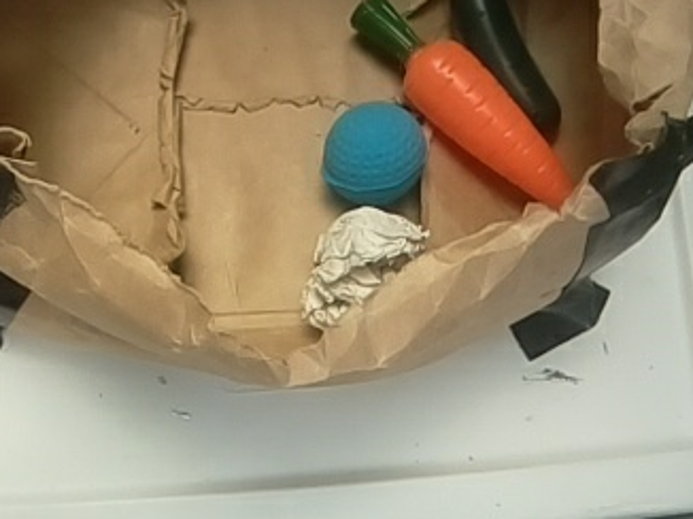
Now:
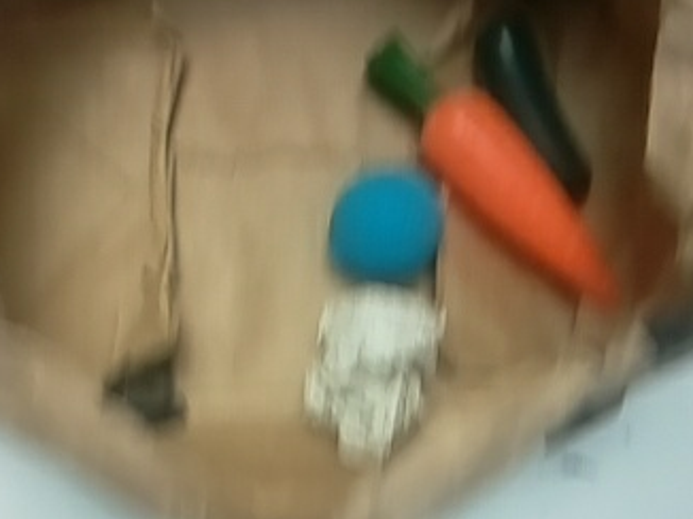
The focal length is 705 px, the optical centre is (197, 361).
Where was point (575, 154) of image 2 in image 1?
[542, 93]
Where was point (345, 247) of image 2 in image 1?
[337, 175]
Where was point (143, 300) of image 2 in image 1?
[153, 230]
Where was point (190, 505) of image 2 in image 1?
[201, 331]
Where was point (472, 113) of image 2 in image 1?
[448, 56]
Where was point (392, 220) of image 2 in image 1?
[378, 147]
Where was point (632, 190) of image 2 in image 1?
[595, 123]
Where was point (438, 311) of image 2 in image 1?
[423, 230]
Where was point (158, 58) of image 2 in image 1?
[165, 17]
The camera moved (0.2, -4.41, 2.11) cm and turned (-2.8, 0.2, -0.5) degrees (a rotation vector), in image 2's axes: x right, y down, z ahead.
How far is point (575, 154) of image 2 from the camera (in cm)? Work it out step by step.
Same point in image 1: (542, 93)
Lens distortion: too large to triangulate
Depth by eye ≈ 24.5 cm
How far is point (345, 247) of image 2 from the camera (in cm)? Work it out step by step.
Same point in image 1: (337, 175)
Lens distortion: small
Without the rotation = (337, 175) rotated by (2.8, -0.2, 0.5) degrees = (338, 139)
Parallax in y = 139 - 247 = -108 px
Pixels from centre = 139 - 361 = -222 px
Depth = (focal length * move down - pixels from centre * move ahead) / parallax = (705 * (-4.41) - (-222) * 2.11) / (-108) = (-3109.05 - (-468.42)) / (-108) = -2640.63 / (-108) = 24.5 cm
